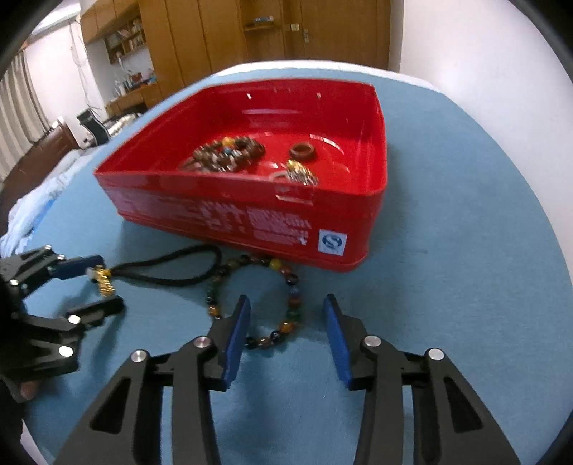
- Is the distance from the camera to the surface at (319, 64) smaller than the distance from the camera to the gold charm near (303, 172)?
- No
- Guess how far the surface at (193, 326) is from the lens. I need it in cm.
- The surface at (193, 326) sits about 12.5 centimeters away.
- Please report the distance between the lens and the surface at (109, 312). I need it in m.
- The depth is 0.121 meters.
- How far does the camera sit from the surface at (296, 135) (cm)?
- 25.6 centimeters, roughly.
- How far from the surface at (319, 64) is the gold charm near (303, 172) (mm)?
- Close to 889 millimeters.
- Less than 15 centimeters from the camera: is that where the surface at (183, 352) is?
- Yes
